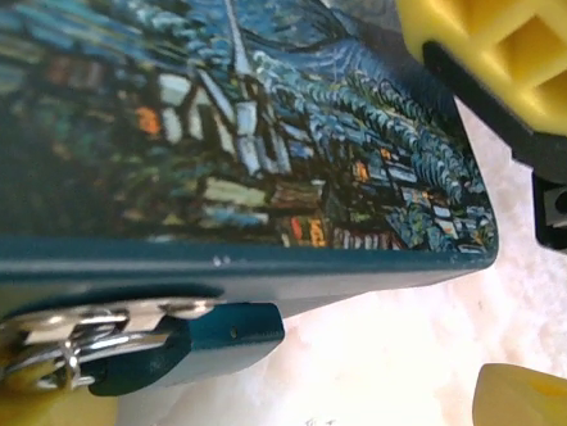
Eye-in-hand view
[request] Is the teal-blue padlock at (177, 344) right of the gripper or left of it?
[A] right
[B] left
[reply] B
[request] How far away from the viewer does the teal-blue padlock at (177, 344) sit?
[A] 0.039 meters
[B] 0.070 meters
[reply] B
